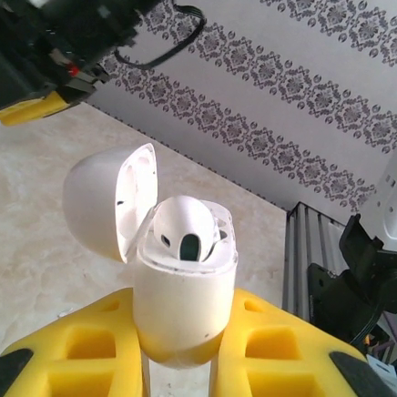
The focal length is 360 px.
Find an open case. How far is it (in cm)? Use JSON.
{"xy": [183, 279], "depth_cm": 6.4}
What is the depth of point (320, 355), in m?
0.061
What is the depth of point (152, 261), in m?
0.066
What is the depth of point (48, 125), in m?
0.591
